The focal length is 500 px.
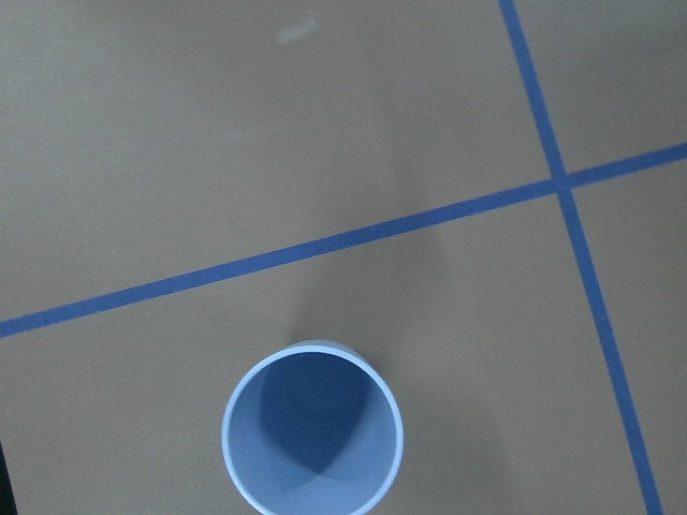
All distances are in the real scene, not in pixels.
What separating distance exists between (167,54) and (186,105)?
37 millimetres

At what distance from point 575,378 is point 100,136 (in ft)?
1.155

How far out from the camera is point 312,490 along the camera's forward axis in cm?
24.6

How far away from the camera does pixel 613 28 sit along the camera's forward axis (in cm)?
33.5

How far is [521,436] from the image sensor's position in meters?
0.326

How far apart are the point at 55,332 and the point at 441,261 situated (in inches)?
10.14

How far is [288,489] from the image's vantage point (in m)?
0.242

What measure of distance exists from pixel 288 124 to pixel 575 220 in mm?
201

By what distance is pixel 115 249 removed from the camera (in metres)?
0.328

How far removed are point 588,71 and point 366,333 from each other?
0.230 m

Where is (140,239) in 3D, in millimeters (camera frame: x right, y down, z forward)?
(-134, -14, 328)

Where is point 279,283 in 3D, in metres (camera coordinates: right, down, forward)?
(-0.042, 0.015, 0.328)

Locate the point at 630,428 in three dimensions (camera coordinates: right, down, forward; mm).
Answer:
(188, 111, 327)

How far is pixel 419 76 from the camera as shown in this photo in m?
0.334

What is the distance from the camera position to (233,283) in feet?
1.075

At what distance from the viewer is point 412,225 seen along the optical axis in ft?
1.083

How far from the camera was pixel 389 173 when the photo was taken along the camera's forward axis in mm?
331

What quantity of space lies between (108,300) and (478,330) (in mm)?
242
